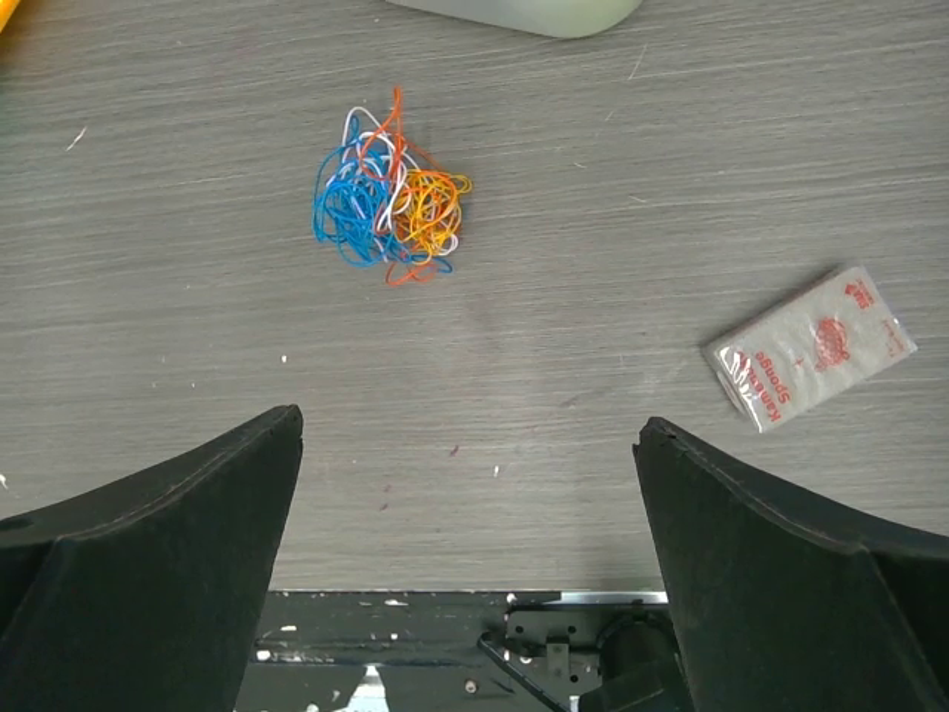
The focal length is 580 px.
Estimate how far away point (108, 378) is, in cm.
47.0
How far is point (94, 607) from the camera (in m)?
0.07
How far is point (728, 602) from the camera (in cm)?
9.6
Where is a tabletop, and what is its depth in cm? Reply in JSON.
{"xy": [593, 193], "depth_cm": 41.6}
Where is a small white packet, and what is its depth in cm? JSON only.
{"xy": [813, 343], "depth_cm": 38.4}
